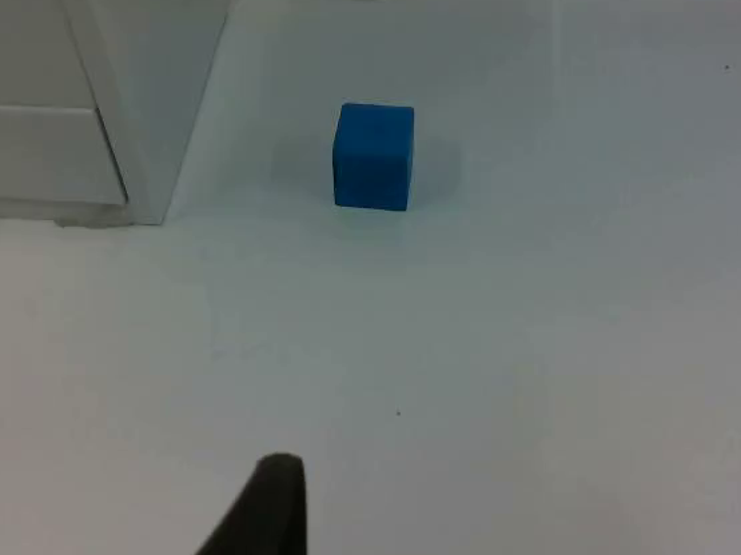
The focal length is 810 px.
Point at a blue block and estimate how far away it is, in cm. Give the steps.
Position in the image: (373, 147)
Edges: (369, 207), (376, 106)
Span in pixels = sqrt((376 - 369)**2 + (207 - 106)**2) = 101 px
Physical span ~ 6.6 cm
Depth = focal length * physical span / span in pixels = 810 * 6.6 / 101 = 52.9 cm
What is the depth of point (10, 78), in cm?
45.7
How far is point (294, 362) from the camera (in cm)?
47.0
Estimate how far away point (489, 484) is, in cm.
41.8
